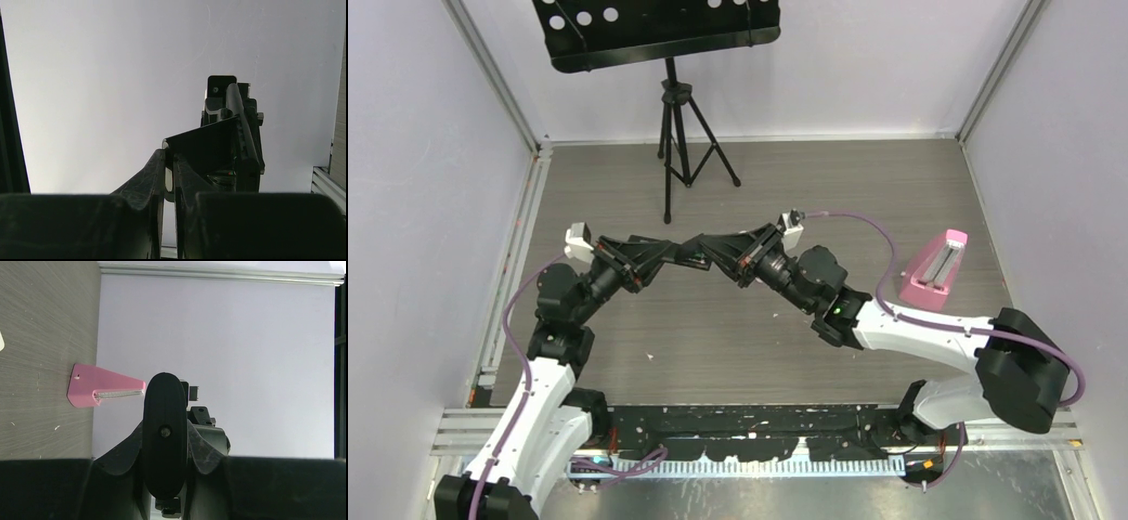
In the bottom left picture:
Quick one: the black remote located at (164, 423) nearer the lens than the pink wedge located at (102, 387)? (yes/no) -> Yes.
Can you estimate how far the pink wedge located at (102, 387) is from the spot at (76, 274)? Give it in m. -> I get 0.325 m.
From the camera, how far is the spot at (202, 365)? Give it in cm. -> Approximately 89.2 cm.
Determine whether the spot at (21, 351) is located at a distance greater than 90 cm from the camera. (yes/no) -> No.
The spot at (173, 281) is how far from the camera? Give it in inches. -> It's about 35.5 in away.
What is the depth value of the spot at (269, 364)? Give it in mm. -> The spot at (269, 364) sits about 901 mm away.
